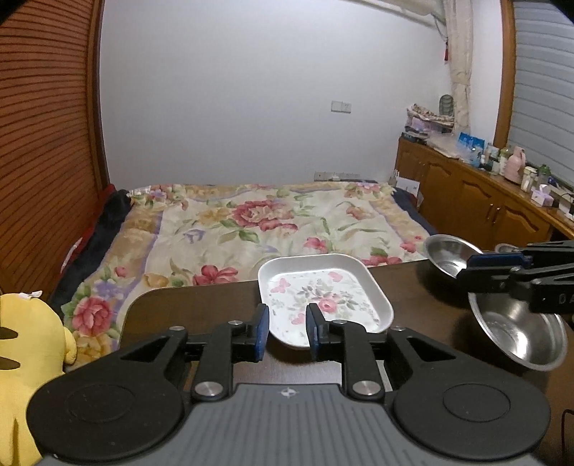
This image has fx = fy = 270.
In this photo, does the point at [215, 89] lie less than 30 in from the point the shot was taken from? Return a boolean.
false
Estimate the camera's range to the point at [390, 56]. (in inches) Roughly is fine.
68 in
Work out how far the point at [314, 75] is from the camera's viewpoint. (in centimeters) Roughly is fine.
175 cm
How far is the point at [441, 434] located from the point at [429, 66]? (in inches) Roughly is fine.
108 in
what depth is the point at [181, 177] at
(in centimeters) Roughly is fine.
195 cm
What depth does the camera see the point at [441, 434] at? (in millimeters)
39 mm
